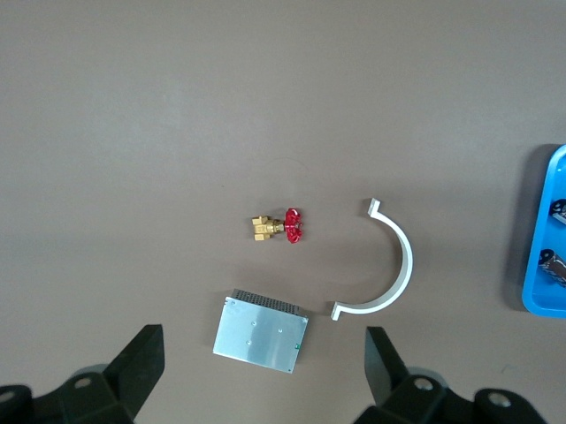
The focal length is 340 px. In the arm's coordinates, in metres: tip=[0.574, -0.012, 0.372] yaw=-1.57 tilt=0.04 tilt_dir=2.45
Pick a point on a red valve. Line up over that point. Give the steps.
Red valve: pixel (294, 224)
Where the gripper would land: (285, 231)
Error right in the image ≈ 0.013 m
Error up in the image ≈ 0.009 m
Image right, in the arm's axes = (cos(yaw), sin(yaw)) = (cos(-1.57), sin(-1.57)) = (0.001, -1.000)
Image up, in the arm's axes = (-sin(yaw), cos(yaw)) = (1.000, 0.001)
Move = error right · image right + error up · image up = 0.013 · (0.001, -1.000) + 0.009 · (1.000, 0.001) = (0.009, -0.013) m
Goal = tip + move = (0.574, -0.012) + (0.009, -0.013) = (0.583, -0.025) m
Length of the move = √(0.009² + (-0.013)²) = 0.016 m
Lined up before moving (within 0.02 m)? 0.016 < 0.02, so yes
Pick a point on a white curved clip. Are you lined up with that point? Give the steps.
White curved clip: pixel (384, 300)
Where the gripper would land: (285, 231)
Error right in the image ≈ 0.152 m
Error up in the image ≈ -0.117 m
Image right, in the arm's axes = (cos(yaw), sin(yaw)) = (cos(-1.57), sin(-1.57)) = (0.001, -1.000)
Image up, in the arm's axes = (-sin(yaw), cos(yaw)) = (1.000, 0.001)
Move = error right · image right + error up · image up = 0.152 · (0.001, -1.000) + (-0.117) · (1.000, 0.001) = (-0.117, -0.152) m
Goal = tip + move = (0.574, -0.012) + (-0.117, -0.152) = (0.457, -0.164) m
Length of the move = √((-0.117)² + (-0.152)²) = 0.192 m
Lined up (within 0.02 m)? 0.192 ≥ 0.02, so no
